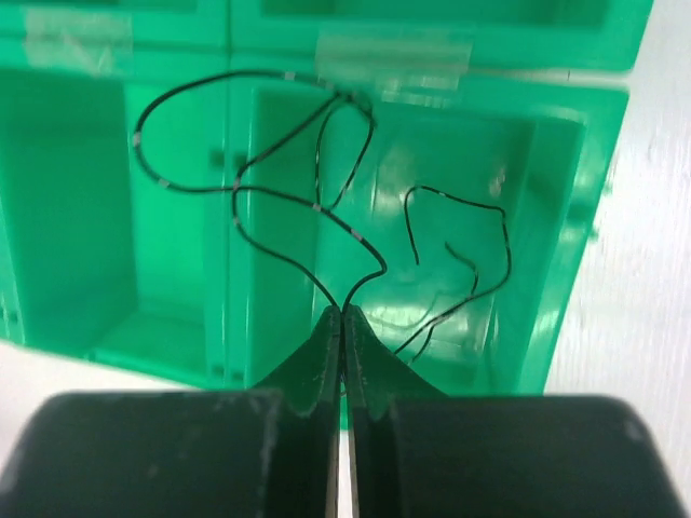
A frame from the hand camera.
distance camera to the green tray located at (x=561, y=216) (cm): 12.6
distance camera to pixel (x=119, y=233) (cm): 24.8
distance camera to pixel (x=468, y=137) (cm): 19.4
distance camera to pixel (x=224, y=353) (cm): 17.4
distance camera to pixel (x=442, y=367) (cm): 23.4
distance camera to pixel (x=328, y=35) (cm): 12.7
